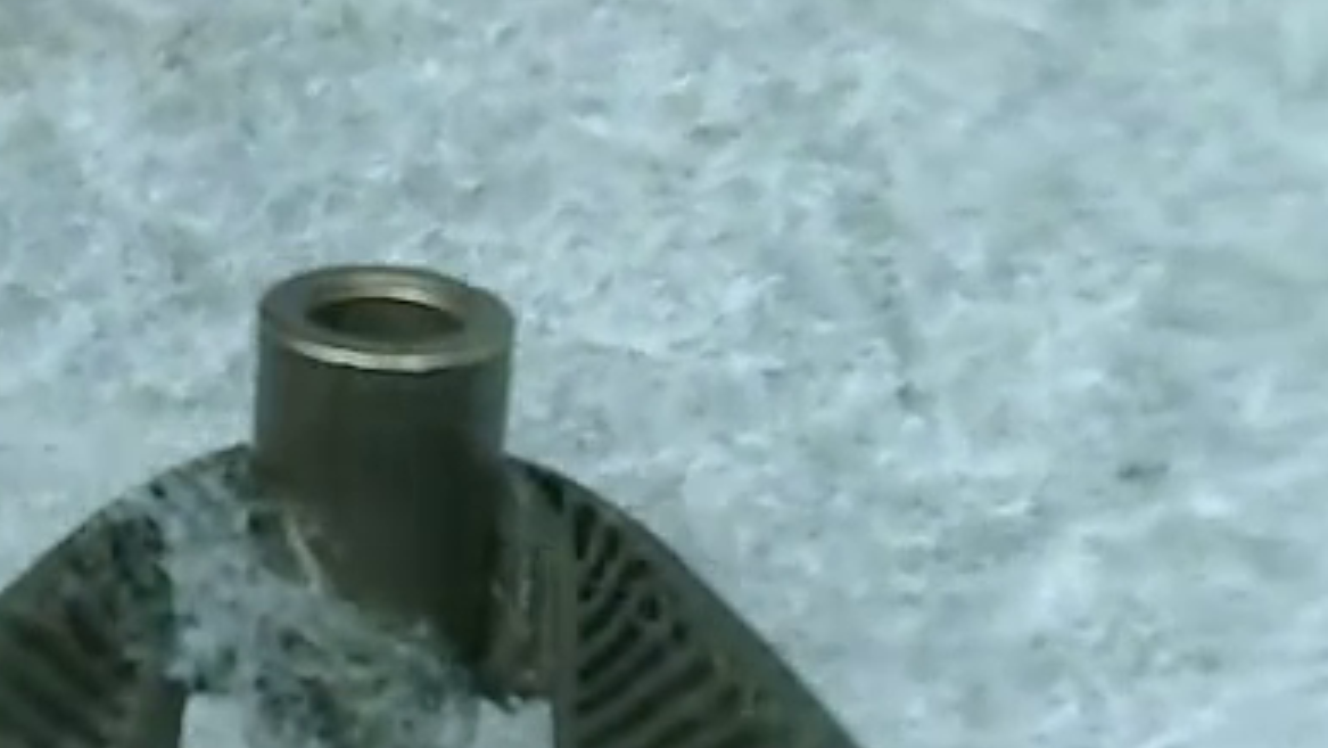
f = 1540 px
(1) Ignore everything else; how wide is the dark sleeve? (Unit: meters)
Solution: About 0.017 m, judging by the image.
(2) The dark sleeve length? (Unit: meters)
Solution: Best guess, 0.024 m.
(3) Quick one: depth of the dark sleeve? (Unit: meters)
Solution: 0.102 m from the camera.
